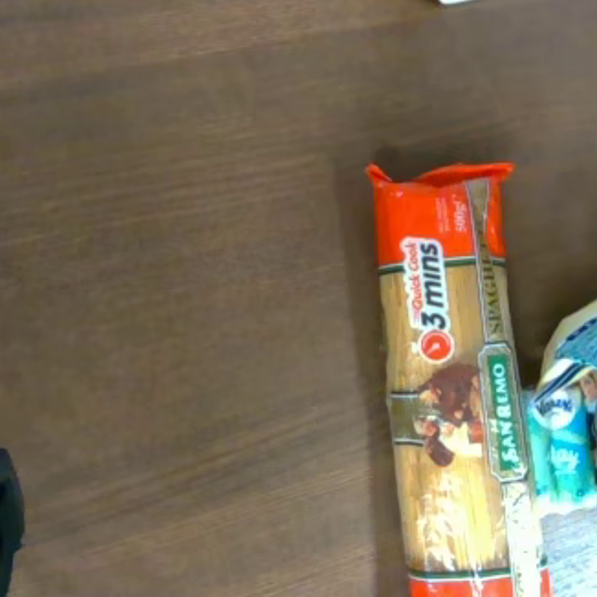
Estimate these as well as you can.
Q1. Gripper needs to go left or right to reach the pasta packet at 475,557?
A1. Right.

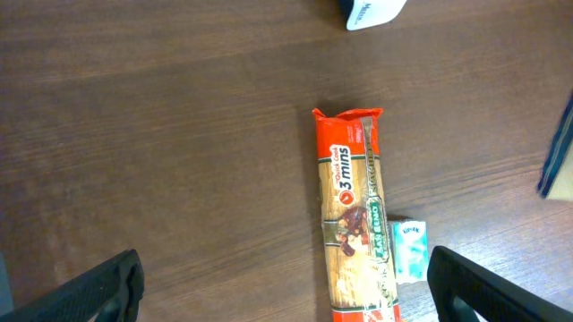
Q2. Gripper needs to go left or right to reach the long package?
A2. Right.

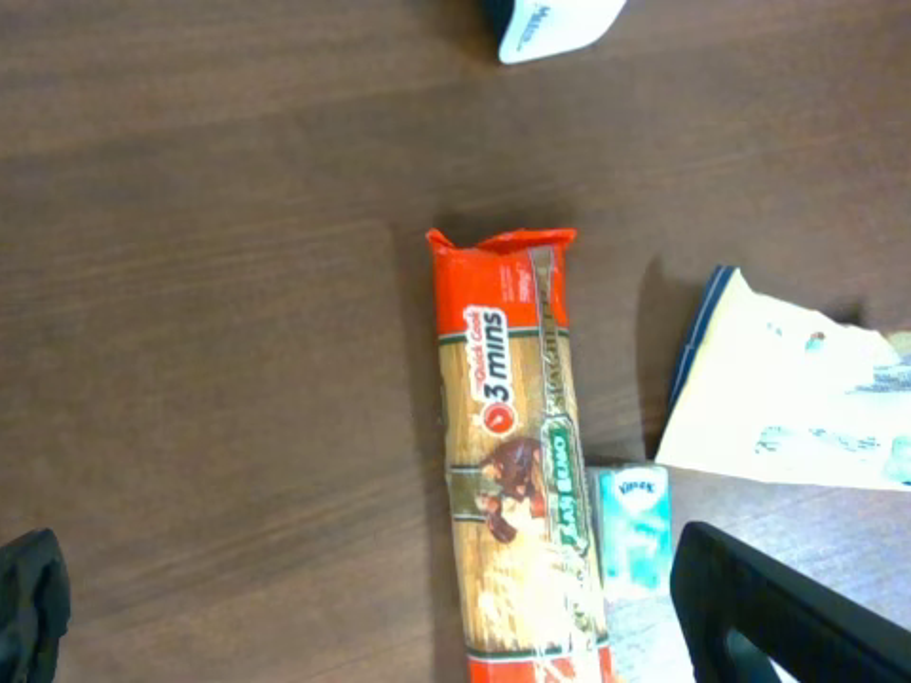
Q3. Gripper needs to go left or right to reach the long package at 517,477?
A3. Right.

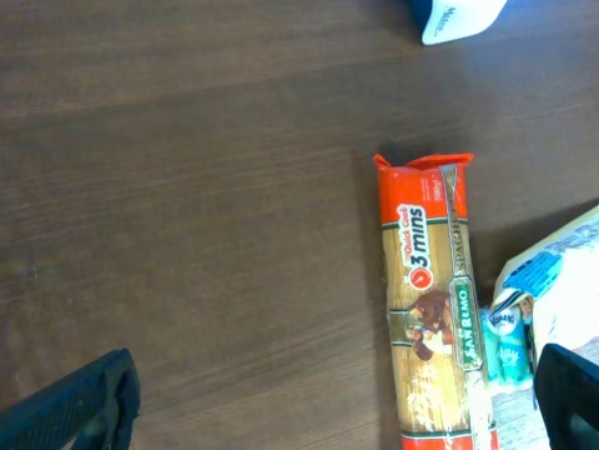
Q4. Gripper needs to go left or right to reach the pasta packet at 447,423?
A4. Right.

